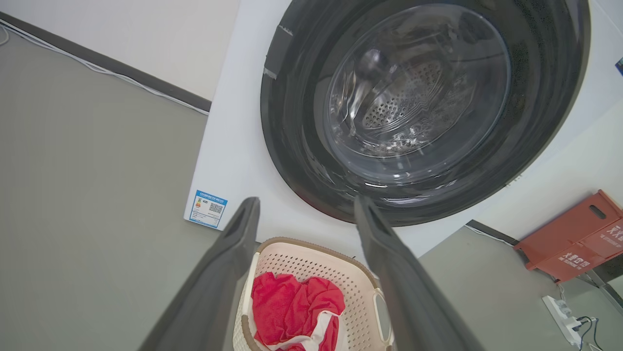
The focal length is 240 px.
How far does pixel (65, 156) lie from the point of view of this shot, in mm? 549 millimetres.
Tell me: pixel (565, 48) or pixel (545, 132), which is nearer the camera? Pixel (565, 48).
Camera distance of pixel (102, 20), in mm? 807 millimetres.
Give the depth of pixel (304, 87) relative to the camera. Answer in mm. 359 millimetres.
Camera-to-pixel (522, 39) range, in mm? 307 millimetres.
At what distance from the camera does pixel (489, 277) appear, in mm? 939 millimetres.
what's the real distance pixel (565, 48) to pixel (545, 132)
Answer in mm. 129 millimetres.
